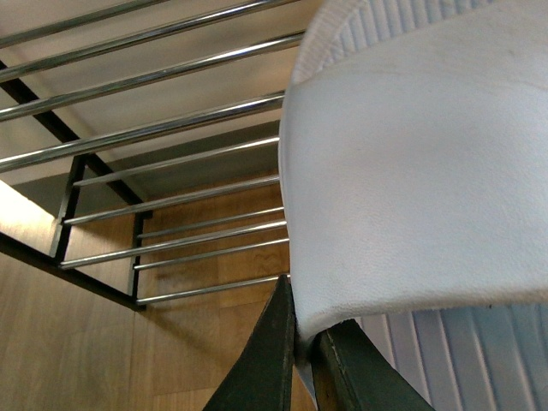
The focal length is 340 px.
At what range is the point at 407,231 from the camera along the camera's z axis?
0.216ft

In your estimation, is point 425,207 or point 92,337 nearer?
point 425,207

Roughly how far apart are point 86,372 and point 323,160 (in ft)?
2.351

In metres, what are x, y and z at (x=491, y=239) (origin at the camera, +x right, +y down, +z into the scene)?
(0.039, 0.005, 0.060)

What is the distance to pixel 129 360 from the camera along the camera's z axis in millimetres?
621

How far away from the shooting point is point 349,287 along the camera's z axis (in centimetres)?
6.9

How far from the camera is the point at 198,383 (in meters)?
0.573

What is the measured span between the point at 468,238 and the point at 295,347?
42mm

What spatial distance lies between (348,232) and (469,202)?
0.076 feet

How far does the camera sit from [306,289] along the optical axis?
77 mm

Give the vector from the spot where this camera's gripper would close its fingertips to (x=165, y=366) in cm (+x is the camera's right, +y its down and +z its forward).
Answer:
(-19.6, 24.9, 48.8)

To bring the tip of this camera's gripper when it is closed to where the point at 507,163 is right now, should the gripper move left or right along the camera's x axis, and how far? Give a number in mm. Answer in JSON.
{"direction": "right", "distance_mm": 37}

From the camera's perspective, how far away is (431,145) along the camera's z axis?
0.071 metres

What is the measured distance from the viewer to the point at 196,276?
0.642 metres

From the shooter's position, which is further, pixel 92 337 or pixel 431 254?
pixel 92 337

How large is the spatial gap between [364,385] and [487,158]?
0.160 feet

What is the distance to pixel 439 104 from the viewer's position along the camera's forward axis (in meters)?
0.077

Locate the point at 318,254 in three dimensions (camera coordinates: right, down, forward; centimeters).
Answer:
(1.0, 1.0, 7.5)

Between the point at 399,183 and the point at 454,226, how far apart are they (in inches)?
0.52

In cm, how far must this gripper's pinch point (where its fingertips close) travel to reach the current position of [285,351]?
3.4

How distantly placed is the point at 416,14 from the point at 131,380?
0.659m

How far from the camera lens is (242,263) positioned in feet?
2.085

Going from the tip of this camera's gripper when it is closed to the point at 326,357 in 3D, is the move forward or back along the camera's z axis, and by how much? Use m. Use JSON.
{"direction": "back", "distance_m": 0.031}

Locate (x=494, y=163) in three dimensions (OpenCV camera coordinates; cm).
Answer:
(4.2, -0.9, 6.5)
